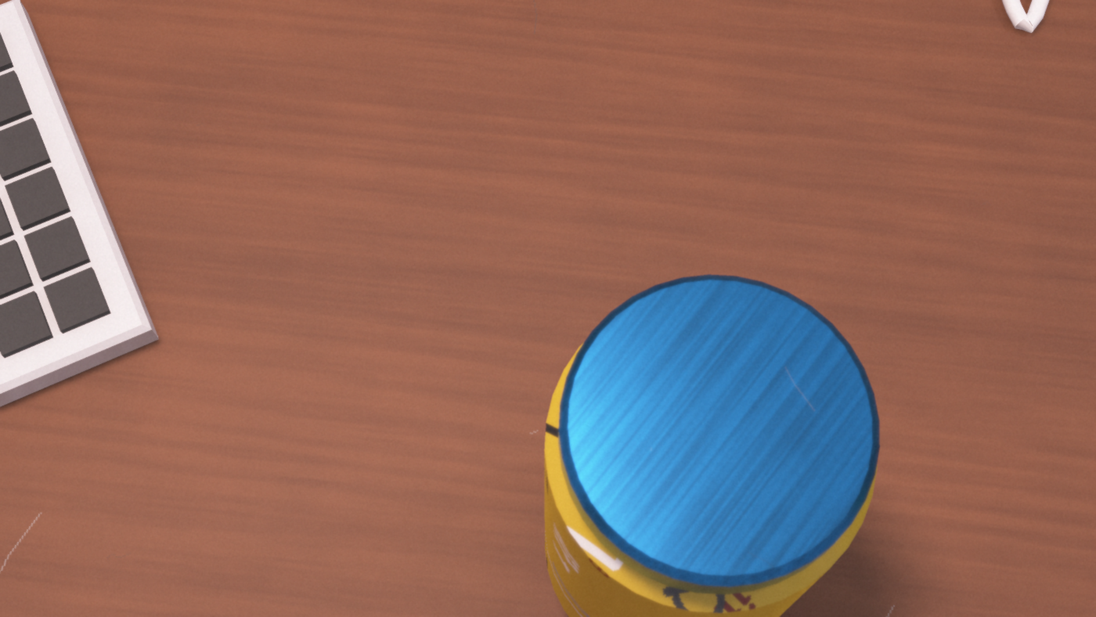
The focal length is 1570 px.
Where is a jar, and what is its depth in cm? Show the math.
Pixel: (705, 454)
Edge pixels: (545, 445), (879, 445)
Size in the image = 879 - 545 = 334 px
Real size ≈ 7.5 cm
Distance = focal length * real size / size in the image = 1570 * 7.5 / 334 = 35.3 cm
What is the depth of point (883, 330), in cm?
50.5
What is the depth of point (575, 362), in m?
0.345
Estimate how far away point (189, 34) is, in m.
0.539
